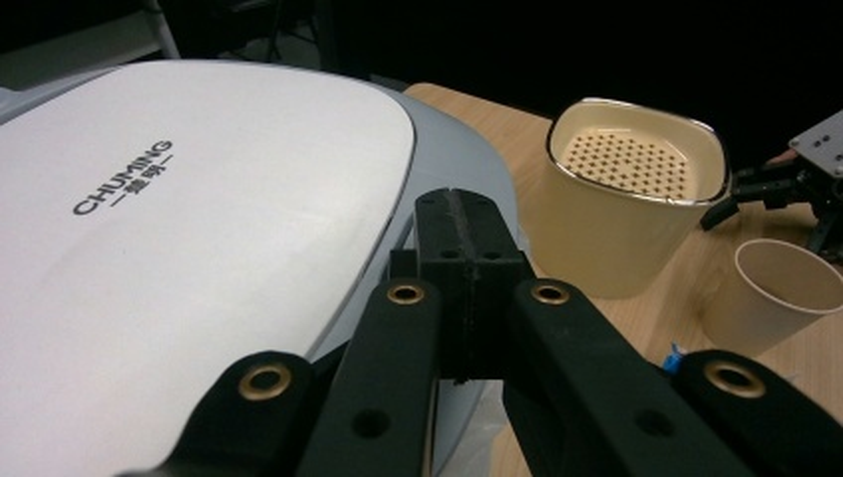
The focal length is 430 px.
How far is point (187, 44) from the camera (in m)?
1.972
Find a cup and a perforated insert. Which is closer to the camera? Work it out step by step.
Cup: at (756, 313), depth ≈ 32.7 cm
Perforated insert: at (619, 158), depth ≈ 39.4 cm
Depths: 32.7 < 39.4
Answer: cup
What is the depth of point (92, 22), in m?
1.637
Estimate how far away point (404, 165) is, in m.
0.139
